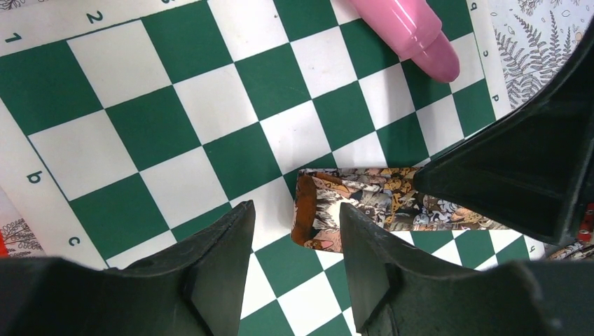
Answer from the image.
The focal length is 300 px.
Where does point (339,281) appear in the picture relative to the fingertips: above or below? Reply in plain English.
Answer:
In the picture, point (339,281) is below the fingertips.
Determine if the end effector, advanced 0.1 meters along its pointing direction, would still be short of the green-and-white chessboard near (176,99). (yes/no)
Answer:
no
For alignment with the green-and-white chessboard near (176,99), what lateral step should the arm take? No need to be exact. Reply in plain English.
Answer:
Roughly 0.07 meters left for the green-and-white chessboard near (176,99).
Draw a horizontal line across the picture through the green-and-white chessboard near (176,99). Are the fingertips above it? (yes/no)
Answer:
No.
